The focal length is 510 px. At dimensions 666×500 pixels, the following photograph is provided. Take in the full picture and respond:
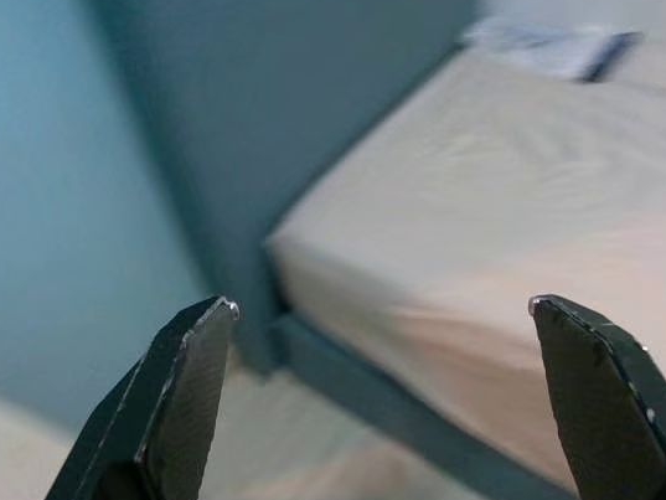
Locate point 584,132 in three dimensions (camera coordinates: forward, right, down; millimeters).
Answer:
(827, 415, -194)

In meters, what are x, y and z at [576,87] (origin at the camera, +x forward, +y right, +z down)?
(0.919, 0.445, -0.297)

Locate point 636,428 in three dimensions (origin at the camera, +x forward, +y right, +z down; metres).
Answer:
(0.070, 0.043, 0.025)

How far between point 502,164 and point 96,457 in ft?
2.647

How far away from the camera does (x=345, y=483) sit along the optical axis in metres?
0.836

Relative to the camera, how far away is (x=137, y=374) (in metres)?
0.078

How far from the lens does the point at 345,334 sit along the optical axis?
2.535ft

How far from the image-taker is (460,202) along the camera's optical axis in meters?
0.761

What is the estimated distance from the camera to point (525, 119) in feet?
2.834

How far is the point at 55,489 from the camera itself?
0.211 feet

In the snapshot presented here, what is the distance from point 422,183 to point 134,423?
29.64 inches

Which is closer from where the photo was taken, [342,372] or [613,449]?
[613,449]

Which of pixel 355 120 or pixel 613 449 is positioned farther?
pixel 355 120

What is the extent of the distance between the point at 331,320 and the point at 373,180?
0.231m

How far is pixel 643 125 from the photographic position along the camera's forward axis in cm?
82.1

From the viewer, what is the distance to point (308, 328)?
2.753 ft

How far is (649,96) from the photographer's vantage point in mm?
872

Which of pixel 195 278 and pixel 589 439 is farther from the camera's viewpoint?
pixel 195 278

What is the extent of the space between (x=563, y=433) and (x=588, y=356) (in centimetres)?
2.0

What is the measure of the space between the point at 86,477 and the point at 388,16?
2.908 ft

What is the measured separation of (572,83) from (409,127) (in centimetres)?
32.5
